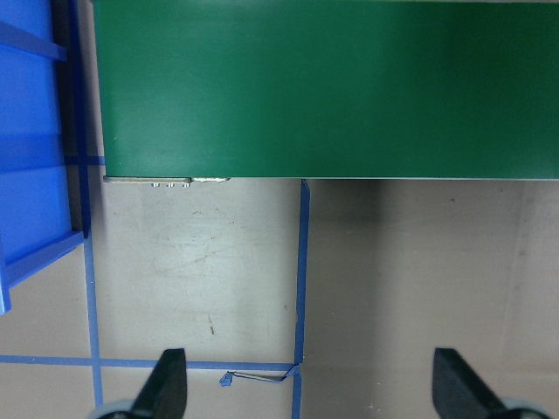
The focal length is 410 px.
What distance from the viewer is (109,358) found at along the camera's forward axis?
1.629ft

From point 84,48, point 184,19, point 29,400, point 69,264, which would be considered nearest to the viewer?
point 184,19

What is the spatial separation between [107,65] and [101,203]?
0.161m

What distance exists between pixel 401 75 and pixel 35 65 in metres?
0.341

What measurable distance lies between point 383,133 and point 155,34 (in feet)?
0.717

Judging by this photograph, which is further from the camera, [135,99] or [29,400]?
[29,400]

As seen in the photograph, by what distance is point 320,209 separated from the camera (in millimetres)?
454

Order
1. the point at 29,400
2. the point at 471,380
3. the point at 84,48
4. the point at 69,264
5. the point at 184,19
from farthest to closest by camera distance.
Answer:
the point at 29,400, the point at 69,264, the point at 84,48, the point at 184,19, the point at 471,380

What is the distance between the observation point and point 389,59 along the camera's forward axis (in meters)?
0.358

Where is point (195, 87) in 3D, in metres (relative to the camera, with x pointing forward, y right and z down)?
(0.362, -0.081, -0.109)

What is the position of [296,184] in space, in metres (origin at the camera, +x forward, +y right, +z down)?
(0.448, 0.011, -0.028)

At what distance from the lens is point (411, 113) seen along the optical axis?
367 millimetres

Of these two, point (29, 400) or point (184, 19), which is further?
point (29, 400)

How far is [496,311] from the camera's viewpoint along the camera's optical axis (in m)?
0.482

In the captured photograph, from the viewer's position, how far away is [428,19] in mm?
350

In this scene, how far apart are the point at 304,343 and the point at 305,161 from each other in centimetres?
23.6

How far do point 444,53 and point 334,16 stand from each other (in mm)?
101

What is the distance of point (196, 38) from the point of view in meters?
0.353

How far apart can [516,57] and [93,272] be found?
486 mm

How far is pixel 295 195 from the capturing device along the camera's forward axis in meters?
0.450

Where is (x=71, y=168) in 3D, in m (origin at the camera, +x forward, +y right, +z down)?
(0.445, -0.235, -0.045)

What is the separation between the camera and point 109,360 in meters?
0.497

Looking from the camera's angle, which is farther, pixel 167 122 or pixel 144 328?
pixel 144 328
